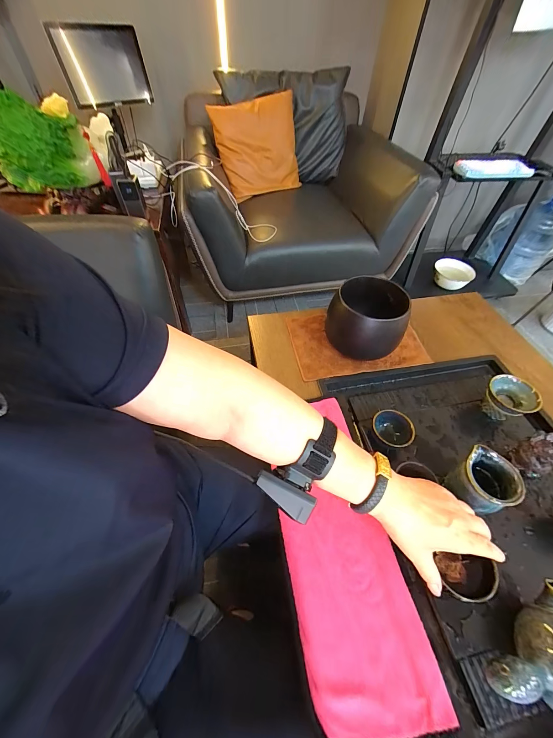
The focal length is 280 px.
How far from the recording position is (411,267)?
146.4cm

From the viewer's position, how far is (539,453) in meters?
0.402

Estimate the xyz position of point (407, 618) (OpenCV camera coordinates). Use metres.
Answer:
(0.150, 0.285, 0.319)

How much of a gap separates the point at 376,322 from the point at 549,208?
6.146 feet

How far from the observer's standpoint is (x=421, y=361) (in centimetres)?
56.3

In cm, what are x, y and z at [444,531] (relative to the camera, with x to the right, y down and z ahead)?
(17.8, 17.3, 29.6)

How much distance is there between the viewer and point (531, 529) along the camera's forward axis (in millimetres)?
394

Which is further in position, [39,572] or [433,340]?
[433,340]

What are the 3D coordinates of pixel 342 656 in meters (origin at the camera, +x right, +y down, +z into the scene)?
(0.071, 0.309, 0.300)

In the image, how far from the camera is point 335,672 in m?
0.291

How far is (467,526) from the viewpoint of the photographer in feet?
1.013

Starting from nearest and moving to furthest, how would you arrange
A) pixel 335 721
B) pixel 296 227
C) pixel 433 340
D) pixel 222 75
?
1. pixel 335 721
2. pixel 433 340
3. pixel 222 75
4. pixel 296 227

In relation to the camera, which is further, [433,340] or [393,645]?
[433,340]

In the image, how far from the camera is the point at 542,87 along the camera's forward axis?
137.2cm

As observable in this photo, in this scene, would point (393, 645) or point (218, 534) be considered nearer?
point (393, 645)

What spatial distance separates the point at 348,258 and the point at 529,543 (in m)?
1.071

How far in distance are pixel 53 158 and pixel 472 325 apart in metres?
1.158

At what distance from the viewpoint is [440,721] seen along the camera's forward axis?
0.271 meters

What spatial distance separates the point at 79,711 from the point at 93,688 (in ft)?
0.035

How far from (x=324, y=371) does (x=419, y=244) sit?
1.145 metres

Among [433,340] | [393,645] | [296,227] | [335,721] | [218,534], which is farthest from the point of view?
[296,227]

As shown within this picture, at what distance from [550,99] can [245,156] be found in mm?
1611

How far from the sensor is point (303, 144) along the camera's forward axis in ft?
4.658
